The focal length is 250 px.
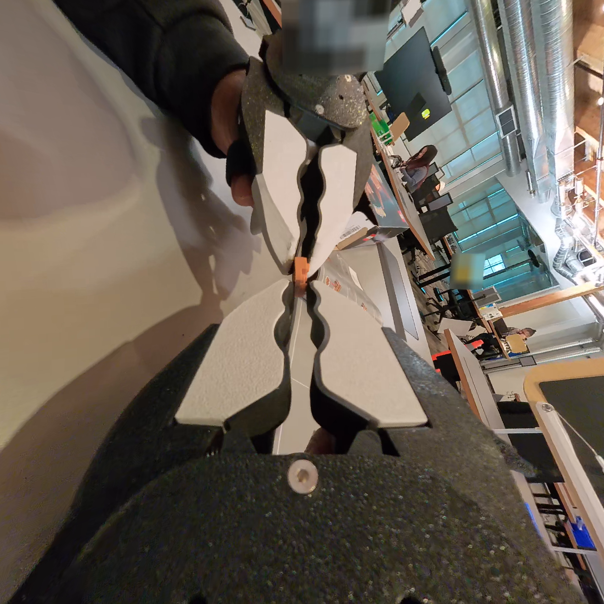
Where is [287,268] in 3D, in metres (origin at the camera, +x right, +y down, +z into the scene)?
(-0.008, -0.019, 0.145)

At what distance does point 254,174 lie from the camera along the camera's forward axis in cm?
14.1

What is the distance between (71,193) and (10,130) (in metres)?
0.040

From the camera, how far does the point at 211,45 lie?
194 millimetres

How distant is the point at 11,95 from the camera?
146 millimetres

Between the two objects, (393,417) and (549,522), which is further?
(549,522)

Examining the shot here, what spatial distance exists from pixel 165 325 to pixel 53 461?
7.8 centimetres

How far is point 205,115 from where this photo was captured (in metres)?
0.212

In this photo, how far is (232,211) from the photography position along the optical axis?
25.6cm

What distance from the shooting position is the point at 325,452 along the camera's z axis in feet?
0.668

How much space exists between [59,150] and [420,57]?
6055 millimetres

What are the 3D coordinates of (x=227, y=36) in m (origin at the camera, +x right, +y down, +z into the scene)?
(-0.058, -0.209, 0.200)

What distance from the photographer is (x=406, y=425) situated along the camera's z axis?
6.3 centimetres

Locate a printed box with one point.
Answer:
(376, 232)

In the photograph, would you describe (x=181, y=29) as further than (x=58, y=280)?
Yes

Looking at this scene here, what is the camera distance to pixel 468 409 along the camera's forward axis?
6.7 centimetres

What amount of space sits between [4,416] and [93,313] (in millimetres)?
53

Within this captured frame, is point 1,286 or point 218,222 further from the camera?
point 218,222
